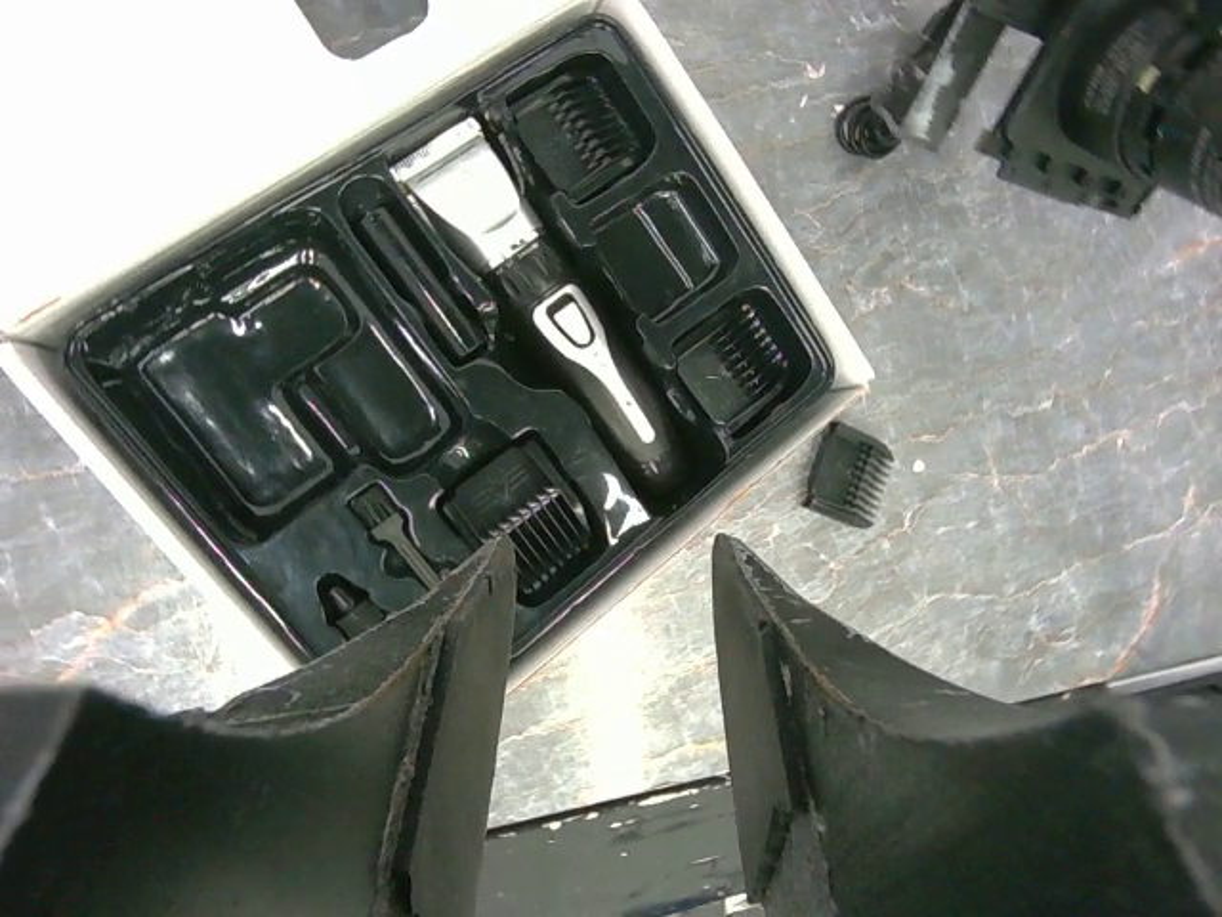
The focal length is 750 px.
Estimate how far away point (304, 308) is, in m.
0.317
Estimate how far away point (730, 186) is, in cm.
32.7
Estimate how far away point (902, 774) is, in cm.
5.1
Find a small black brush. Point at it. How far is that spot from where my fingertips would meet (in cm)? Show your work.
Where the fingertips would meet: pixel (613, 555), depth: about 14.9 cm
Small black brush: pixel (850, 472), depth: about 40.2 cm
Forward = object depth - fingertip depth = 40.2 - 14.9 = 25.3 cm
Right of the fingertips: about 12.5 cm
Down from the fingertips: about -1.3 cm
Straight-line distance = sqrt(forward^2 + right^2 + down^2) = sqrt(25.3^2 + 12.5^2 + (-1.3)^2) = 28.2 cm
